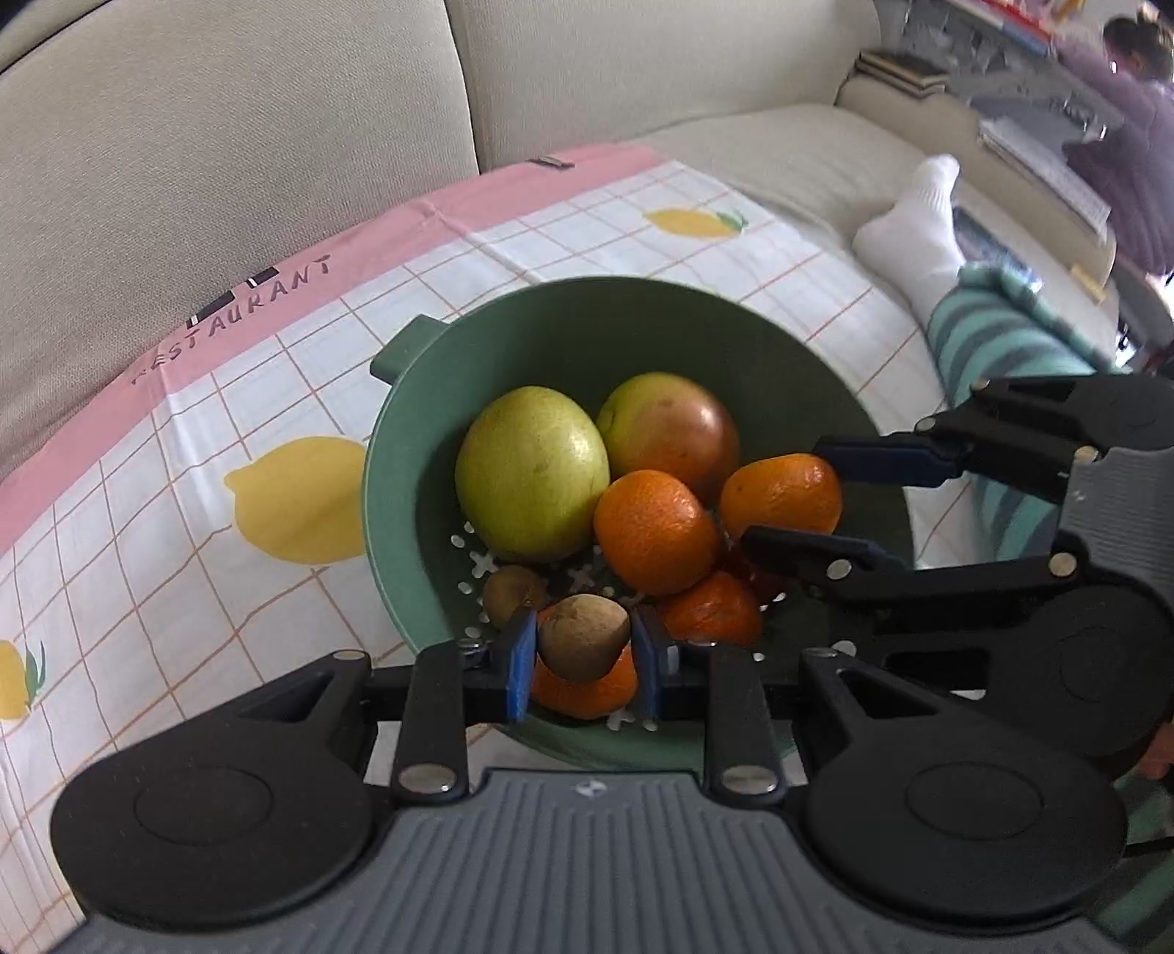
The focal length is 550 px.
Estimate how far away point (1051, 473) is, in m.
0.116
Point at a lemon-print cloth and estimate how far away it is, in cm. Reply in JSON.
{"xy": [181, 544], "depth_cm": 22.1}
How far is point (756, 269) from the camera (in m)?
0.370
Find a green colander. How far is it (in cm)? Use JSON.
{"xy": [580, 336], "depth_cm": 24.0}
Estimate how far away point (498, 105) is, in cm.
42.4
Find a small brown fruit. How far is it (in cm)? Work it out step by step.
Position in the image: (585, 634)
Edges: (558, 676), (605, 598)
Size in pixels = √((605 - 558)² + (676 - 598)²) = 91 px
True size ≈ 2.5 cm
Distance from the camera = focal length × true size / size in pixels = 550 × 2.5 / 91 = 15.1 cm
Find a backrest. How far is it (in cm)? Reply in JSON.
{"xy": [556, 74], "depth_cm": 43.4}
